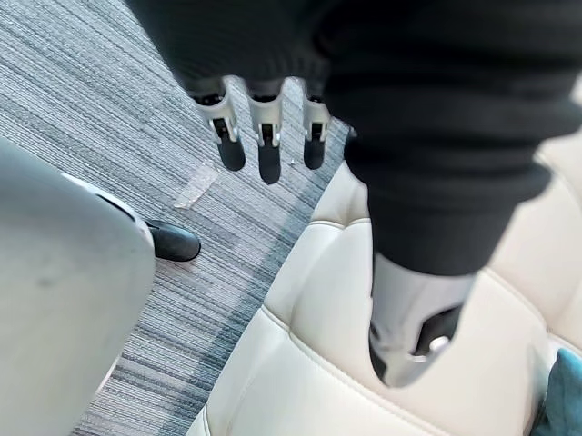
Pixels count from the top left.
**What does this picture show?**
It shows a robotic hand hovering over a cream padded seat and a grey striped carpet.

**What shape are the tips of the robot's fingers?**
Narrow and rounded

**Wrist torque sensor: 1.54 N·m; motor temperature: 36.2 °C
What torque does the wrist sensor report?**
The wrist torque sensor reports 1.54 N·m.

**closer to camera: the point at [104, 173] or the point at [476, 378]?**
The point at [104, 173] and the point at [476, 378] differ in depth, and the closer of them is the point at [476, 378].

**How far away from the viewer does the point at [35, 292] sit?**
The point at [35, 292] has a depth from the camera of 6.0 in.

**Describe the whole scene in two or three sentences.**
A robotic hand with a black covering and silver-and-black fingers reaches in from the top of the view. Below it are a cream padded seat and a grey striped carpet, with a pale, smooth object on the left. A bit of teal material shows in the bottom right corner.

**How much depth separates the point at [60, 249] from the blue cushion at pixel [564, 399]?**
In this image, the blue cushion at pixel [564, 399] is behind the point at [60, 249] by roughly 6.9 in.

